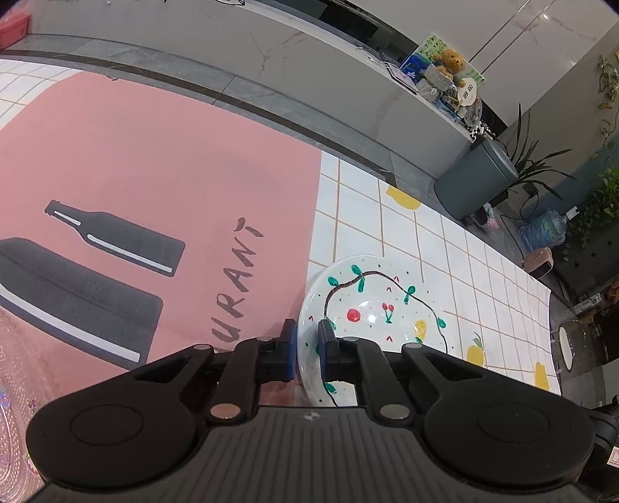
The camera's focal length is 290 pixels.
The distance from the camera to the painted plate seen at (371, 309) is 20 centimeters.
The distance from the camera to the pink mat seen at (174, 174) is 19 centimeters.
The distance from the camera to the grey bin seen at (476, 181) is 113 centimeters.
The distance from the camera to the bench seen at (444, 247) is 31 centimeters.
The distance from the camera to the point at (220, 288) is 17 centimeters.
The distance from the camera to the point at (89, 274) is 13 centimeters.
